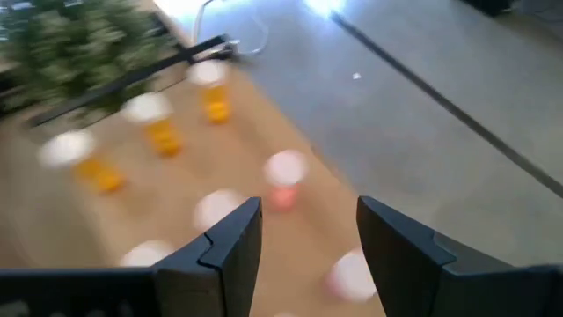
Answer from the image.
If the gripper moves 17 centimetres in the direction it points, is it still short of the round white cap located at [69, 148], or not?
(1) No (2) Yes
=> (1) No
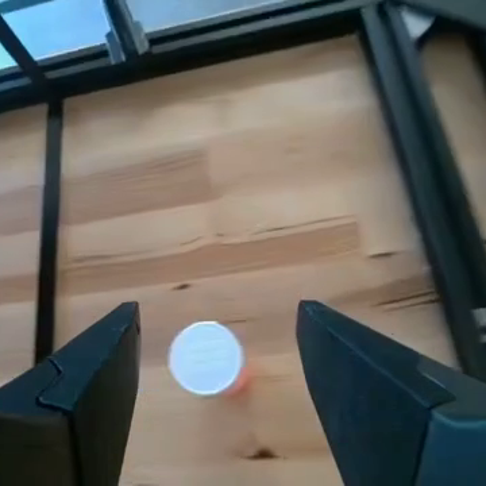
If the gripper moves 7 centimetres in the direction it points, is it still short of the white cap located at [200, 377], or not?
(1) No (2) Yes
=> (1) No
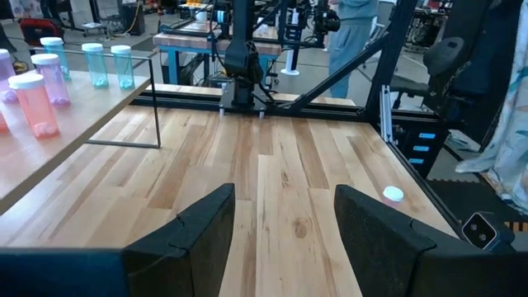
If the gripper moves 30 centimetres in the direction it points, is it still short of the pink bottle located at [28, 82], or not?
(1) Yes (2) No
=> (2) No
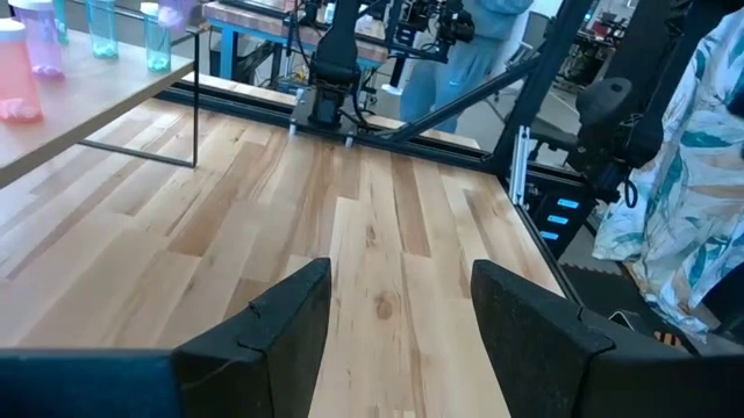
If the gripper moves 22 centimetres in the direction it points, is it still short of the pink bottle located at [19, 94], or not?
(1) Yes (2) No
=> (2) No
